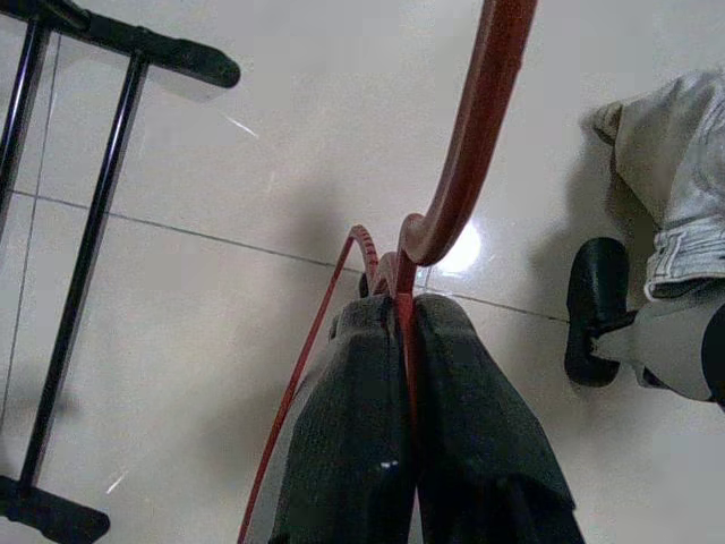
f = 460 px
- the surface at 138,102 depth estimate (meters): 0.604
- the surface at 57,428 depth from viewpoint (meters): 0.656
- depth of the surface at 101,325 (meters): 0.646
